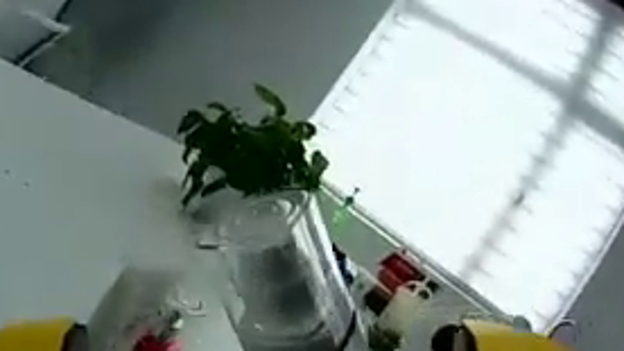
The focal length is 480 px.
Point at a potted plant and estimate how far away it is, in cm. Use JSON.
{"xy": [249, 150], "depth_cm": 104.1}
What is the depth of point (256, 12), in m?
3.084
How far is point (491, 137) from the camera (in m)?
2.377
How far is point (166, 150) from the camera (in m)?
1.561
